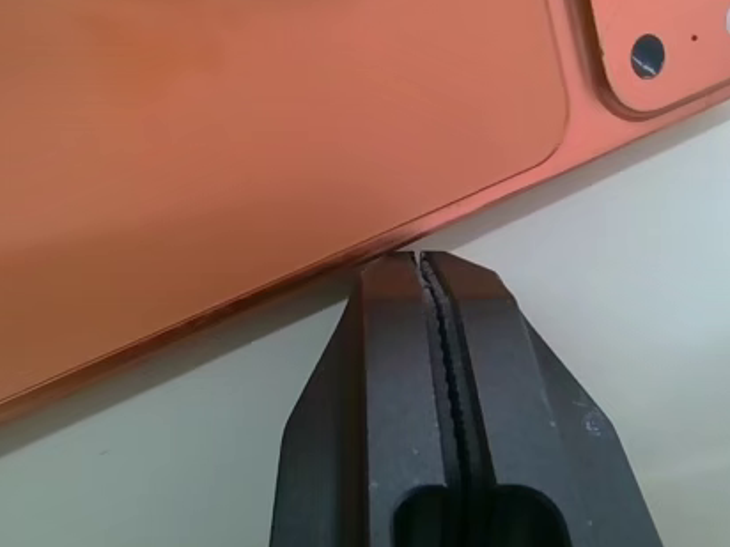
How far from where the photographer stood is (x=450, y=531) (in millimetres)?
62

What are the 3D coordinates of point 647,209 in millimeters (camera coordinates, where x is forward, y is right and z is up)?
(109, 44, 10)

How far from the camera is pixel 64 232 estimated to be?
0.082 metres

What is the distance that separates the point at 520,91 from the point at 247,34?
3.9 cm

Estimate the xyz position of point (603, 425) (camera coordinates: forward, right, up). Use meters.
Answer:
(0.067, 0.023, -0.014)

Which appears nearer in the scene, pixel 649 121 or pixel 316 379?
pixel 316 379

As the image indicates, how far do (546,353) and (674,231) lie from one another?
49mm

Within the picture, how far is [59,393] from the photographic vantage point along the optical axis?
88 mm

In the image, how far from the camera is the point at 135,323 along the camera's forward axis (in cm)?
8.7

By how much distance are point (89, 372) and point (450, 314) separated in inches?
1.81

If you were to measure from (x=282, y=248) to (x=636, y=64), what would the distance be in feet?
0.188

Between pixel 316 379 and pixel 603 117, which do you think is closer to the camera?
pixel 316 379

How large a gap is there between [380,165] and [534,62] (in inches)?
1.06

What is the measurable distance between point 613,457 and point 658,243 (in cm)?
5.4

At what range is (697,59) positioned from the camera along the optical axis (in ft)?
0.334

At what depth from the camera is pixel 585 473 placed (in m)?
0.062

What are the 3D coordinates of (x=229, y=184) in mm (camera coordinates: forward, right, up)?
(86, -17, 11)

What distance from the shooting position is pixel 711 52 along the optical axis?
0.102m

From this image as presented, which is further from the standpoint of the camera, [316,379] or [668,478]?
[668,478]

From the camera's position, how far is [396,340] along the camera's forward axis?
7.2cm

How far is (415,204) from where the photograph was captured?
0.310ft
